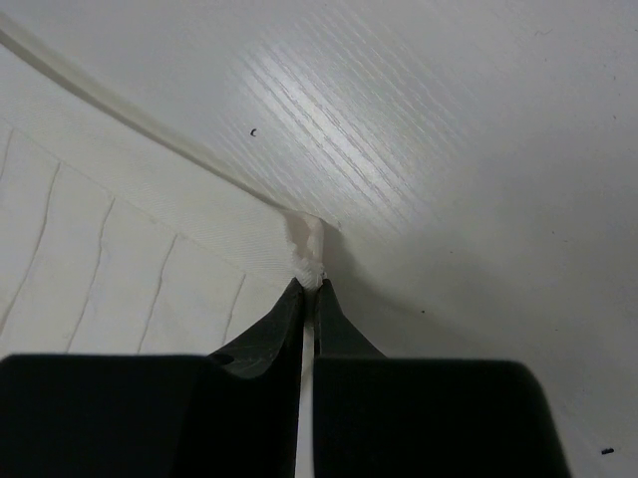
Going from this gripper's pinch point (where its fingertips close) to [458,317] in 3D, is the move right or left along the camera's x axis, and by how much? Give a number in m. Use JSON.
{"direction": "right", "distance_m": 0.053}

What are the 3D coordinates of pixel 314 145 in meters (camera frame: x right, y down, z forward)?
(-0.005, -0.035, 0.150)

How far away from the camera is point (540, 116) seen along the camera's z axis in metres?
0.125

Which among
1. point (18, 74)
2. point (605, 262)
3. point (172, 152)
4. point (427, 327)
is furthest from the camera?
point (18, 74)

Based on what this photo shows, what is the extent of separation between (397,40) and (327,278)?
0.294 ft

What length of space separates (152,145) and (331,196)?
0.279 feet

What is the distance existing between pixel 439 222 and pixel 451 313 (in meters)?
0.033

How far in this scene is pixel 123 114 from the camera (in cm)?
17.7

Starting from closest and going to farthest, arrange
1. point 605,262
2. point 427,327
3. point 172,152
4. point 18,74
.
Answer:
point 605,262
point 427,327
point 172,152
point 18,74

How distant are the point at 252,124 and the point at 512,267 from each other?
0.112m

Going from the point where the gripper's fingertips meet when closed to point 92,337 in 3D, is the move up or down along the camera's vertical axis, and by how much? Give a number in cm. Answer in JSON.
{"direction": "down", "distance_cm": 3.2}

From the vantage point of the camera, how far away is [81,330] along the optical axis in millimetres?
196

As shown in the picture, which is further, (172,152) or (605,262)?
(172,152)

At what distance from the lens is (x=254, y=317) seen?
164 mm

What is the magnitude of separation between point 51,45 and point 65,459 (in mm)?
223

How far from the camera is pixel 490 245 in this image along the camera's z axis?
0.134 meters

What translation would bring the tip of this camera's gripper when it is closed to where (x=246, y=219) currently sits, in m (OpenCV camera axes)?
(-0.027, -0.026, 0.010)

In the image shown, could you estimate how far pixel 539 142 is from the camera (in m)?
0.126

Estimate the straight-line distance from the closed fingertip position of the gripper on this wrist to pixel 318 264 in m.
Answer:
0.009

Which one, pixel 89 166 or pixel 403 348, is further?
pixel 89 166

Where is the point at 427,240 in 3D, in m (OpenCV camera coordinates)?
(0.036, 0.002, 0.141)

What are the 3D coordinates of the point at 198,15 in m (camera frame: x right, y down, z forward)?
(-0.053, -0.091, 0.160)

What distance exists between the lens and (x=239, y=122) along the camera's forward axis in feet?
0.523

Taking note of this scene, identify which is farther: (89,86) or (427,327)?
(89,86)

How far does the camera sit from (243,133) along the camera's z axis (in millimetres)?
159

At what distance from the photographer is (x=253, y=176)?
160 mm

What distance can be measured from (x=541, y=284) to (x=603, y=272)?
0.018 m
